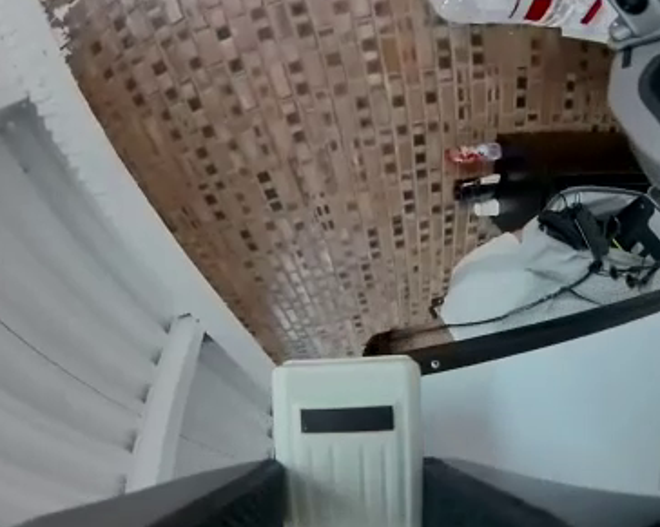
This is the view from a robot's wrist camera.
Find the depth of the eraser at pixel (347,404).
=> 9.3cm
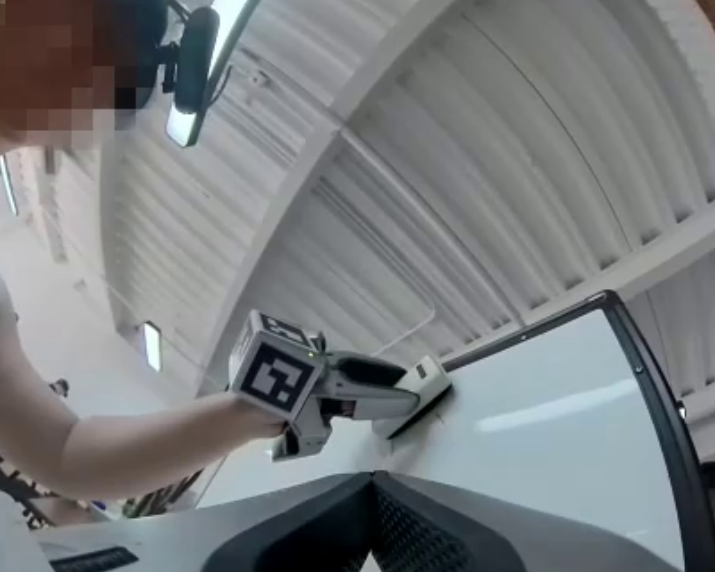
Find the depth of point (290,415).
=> 23.8cm
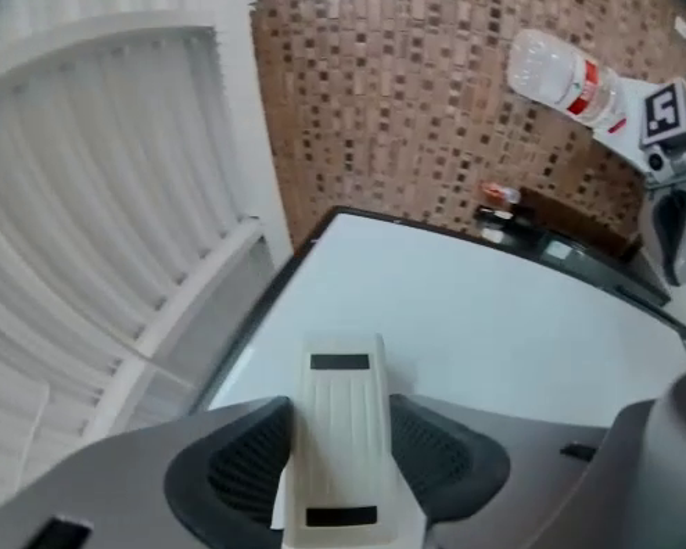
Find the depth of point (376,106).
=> 89.3cm
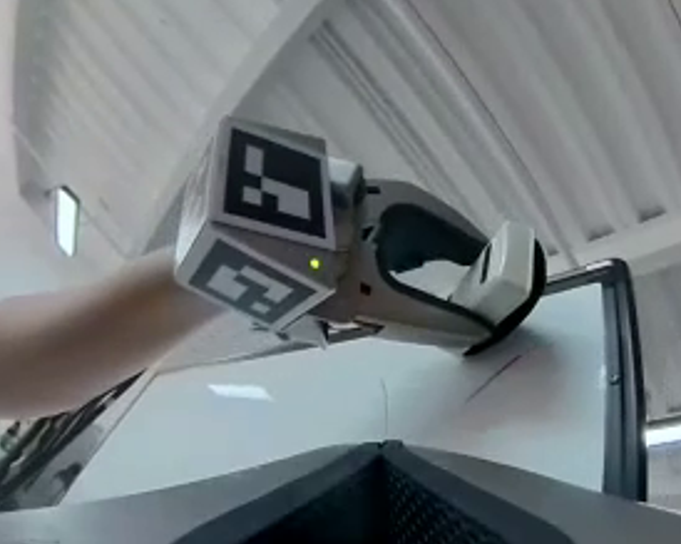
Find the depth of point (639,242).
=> 132.8cm
